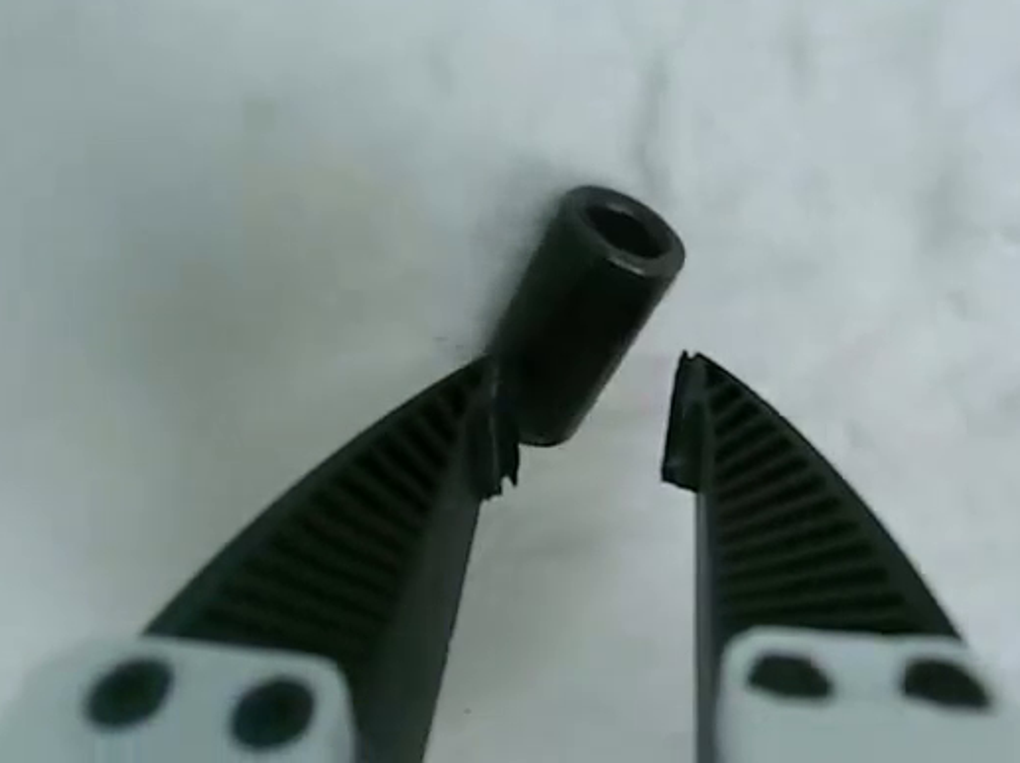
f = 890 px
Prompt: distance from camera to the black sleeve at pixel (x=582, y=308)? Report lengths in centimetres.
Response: 11.8 centimetres

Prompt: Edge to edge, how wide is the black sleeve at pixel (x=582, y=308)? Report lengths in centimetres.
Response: 1.8 centimetres

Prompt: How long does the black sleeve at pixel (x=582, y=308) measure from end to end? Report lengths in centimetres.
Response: 3.7 centimetres

